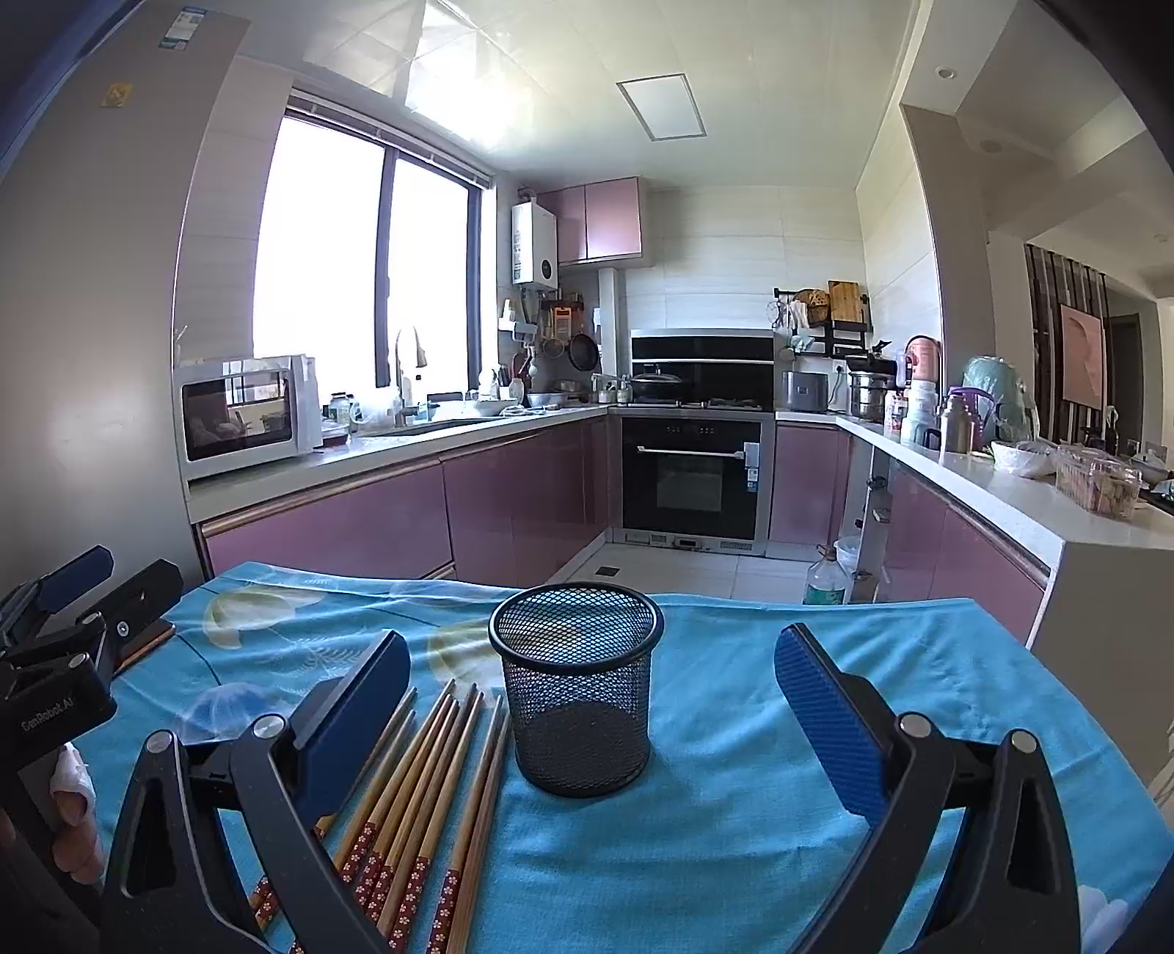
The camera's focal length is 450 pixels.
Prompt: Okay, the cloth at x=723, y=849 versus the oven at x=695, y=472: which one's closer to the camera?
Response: the cloth

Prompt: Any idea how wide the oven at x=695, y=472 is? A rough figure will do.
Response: 82 cm

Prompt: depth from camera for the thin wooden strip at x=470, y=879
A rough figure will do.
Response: 16 cm

